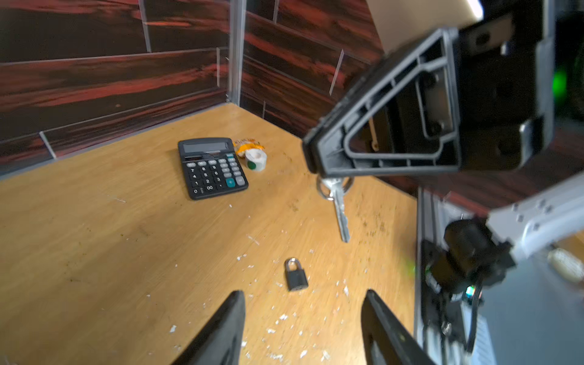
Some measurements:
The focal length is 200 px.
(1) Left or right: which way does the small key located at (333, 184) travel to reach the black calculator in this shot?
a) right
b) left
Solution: b)
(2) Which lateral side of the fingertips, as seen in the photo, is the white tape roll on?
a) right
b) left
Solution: b)
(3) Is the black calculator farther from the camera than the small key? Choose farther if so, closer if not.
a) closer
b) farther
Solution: b)
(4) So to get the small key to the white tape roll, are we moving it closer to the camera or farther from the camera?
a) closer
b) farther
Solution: b)
